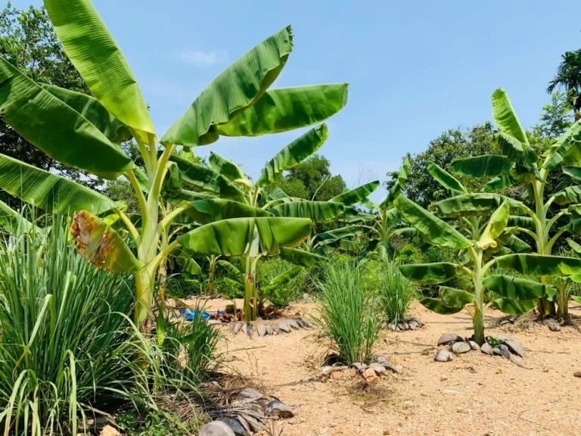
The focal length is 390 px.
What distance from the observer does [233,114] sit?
338cm

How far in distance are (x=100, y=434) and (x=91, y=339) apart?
2.03 feet

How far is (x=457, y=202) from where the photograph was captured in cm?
744

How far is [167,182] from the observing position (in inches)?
170

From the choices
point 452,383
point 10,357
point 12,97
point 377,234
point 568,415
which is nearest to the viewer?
point 10,357

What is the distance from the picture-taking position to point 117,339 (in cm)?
304

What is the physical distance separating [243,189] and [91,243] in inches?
233

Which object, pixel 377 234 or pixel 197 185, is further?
pixel 377 234

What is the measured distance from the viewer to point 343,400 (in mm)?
3994

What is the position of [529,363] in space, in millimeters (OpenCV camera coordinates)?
(3245, 1974, 5227)

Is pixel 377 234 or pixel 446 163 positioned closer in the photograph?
pixel 377 234

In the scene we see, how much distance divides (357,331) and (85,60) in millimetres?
3986

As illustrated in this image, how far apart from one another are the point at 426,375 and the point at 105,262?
3999 millimetres

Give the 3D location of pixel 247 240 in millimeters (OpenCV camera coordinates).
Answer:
(-401, 209, 3619)

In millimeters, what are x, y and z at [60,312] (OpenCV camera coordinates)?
(-1406, 575, 2354)

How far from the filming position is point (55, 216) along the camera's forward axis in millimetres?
3600

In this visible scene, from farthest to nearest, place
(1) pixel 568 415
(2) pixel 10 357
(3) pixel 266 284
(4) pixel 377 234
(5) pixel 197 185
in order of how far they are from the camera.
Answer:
(4) pixel 377 234
(3) pixel 266 284
(5) pixel 197 185
(1) pixel 568 415
(2) pixel 10 357

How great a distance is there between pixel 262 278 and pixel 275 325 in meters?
1.82

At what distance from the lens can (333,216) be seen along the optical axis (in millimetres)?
6703

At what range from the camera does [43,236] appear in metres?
2.77

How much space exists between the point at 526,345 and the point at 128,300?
6133mm

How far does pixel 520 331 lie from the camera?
7238mm

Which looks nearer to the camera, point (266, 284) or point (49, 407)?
point (49, 407)
